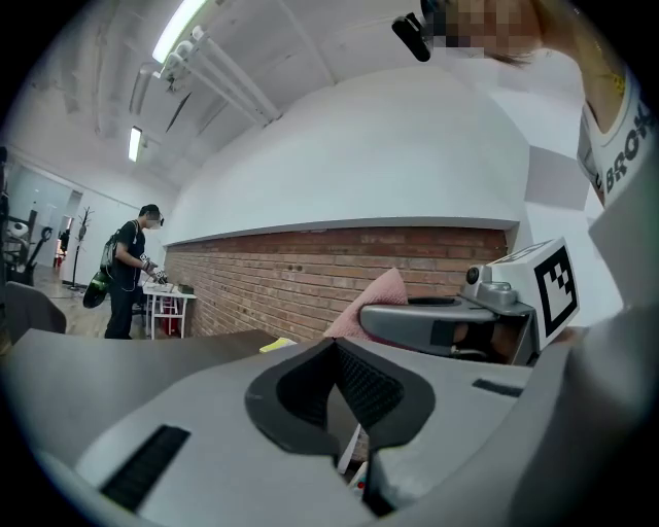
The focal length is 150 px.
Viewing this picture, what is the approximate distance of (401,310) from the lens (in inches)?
4.04

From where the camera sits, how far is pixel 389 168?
0.67 m

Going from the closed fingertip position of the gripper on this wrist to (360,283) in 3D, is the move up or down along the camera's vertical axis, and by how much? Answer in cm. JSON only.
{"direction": "down", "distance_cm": 6.0}

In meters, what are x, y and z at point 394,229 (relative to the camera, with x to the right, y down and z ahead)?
(0.322, -0.161, 0.744)

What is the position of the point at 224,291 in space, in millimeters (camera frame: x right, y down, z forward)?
(-975, 285, 1262)

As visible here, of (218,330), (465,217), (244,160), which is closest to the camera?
(465,217)

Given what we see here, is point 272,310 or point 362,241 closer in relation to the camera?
point 362,241

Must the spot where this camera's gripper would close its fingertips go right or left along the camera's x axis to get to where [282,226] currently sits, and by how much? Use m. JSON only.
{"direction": "left", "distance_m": 0.304}

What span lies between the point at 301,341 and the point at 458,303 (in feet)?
2.90

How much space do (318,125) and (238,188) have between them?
0.94 metres

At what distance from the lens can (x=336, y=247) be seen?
2.825 feet

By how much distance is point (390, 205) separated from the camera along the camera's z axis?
0.64 meters

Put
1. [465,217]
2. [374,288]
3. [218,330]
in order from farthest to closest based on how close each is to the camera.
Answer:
[218,330]
[465,217]
[374,288]

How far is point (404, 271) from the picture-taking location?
68.9 cm

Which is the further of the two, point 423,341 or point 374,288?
point 374,288

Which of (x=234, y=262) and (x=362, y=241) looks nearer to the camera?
(x=362, y=241)

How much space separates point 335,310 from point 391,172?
0.75m

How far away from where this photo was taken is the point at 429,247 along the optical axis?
65.7 centimetres

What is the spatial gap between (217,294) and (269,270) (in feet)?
2.55

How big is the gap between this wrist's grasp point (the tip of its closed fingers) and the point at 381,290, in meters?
0.05

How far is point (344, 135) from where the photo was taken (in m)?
0.86

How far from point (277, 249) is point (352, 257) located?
1.815ft

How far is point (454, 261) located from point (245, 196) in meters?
1.53

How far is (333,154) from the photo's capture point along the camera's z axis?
853 mm

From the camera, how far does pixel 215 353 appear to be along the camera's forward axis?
53.2 cm

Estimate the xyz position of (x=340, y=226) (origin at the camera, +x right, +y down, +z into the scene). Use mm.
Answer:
(50, -180, 808)

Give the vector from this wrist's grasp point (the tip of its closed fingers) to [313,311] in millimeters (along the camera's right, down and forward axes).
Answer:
(-105, 228, 731)
